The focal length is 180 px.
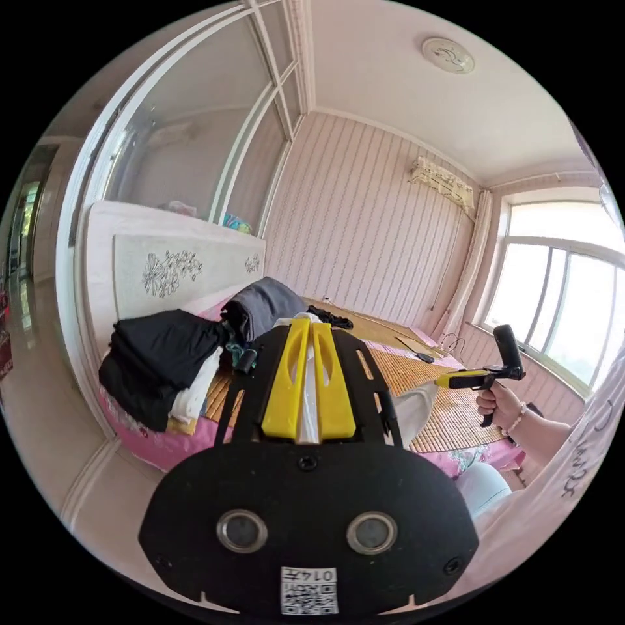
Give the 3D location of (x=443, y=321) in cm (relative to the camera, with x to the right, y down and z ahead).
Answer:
(197.4, 6.1, 241.3)

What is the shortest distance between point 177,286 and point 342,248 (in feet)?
6.556

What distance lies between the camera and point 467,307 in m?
2.154

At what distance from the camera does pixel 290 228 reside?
2.231 m

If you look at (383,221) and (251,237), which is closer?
(251,237)

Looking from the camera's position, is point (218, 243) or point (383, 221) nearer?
point (218, 243)

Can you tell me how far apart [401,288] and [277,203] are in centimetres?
206.7

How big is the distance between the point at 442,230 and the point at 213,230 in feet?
9.302

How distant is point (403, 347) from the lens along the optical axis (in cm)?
160.3

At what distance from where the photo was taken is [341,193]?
2.054 meters

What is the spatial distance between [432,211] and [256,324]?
110.59 inches

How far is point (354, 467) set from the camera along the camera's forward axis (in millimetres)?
44

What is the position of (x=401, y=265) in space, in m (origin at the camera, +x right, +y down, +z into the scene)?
(1.192, -0.721, 2.320)

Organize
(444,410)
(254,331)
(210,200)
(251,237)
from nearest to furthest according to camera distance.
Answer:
1. (254,331)
2. (444,410)
3. (210,200)
4. (251,237)

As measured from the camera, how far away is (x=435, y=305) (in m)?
2.457

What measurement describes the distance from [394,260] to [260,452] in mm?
2649

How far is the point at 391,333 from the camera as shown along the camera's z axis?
1.939 metres

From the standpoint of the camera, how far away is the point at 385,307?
2506mm

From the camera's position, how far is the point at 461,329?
7.213ft

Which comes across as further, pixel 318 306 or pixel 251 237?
pixel 318 306

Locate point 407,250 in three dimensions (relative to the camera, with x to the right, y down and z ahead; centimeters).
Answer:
(128.1, -92.8, 225.2)

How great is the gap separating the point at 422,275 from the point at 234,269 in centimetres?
242.6

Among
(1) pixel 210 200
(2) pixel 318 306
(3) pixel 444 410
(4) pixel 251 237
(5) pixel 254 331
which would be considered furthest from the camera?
(2) pixel 318 306
